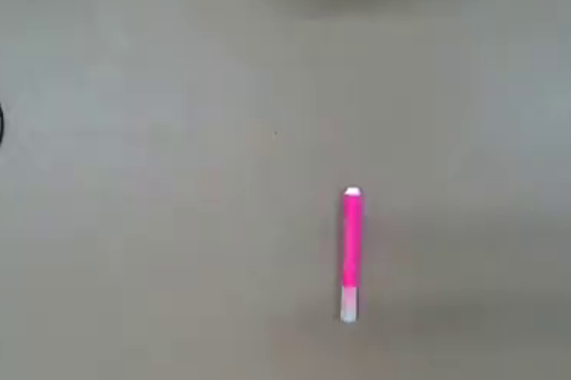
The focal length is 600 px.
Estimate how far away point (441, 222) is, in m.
0.588
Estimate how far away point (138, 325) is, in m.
0.606
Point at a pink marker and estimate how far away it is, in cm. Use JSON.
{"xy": [350, 254], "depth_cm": 58.3}
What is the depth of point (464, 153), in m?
0.577
